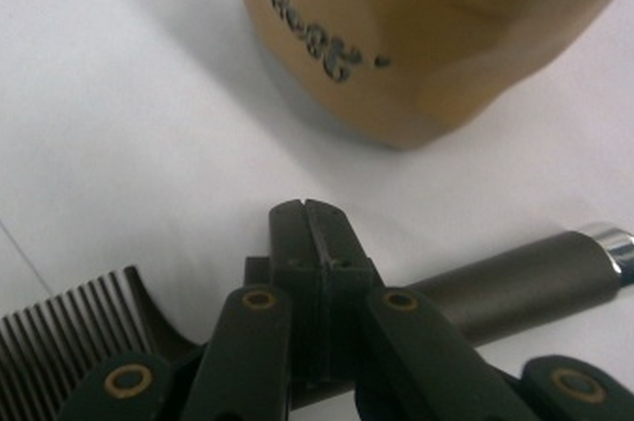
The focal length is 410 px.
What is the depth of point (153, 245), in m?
0.114
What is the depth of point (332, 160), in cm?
11.7
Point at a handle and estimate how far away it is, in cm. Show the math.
Position in the image: (527, 273)
Edge pixels: (520, 246), (547, 322)
Apparent size = sqrt((547 - 520)**2 + (322 - 246)**2) = 81 px
True size ~ 2.0 cm
Depth = focal length * true size / apparent size = 410 * 2.0 / 81 = 10.1 cm
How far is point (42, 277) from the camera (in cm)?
11.3
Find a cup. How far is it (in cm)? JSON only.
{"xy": [433, 57], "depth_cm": 7.3}
